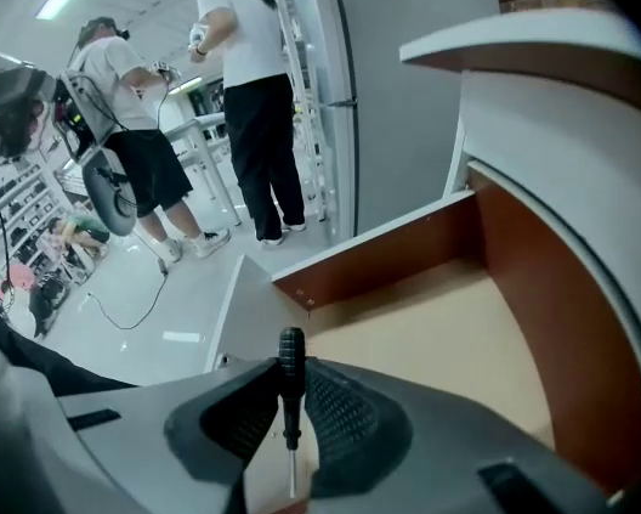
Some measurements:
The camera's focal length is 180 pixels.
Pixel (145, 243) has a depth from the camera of 49.0 inches.
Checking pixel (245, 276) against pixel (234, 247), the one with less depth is pixel (245, 276).
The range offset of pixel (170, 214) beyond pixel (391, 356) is 23.5 inches.
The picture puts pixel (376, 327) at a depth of 9.0 inches.
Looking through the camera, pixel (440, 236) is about 8.0 inches away.
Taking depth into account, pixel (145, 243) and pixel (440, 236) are 80.2 inches apart.
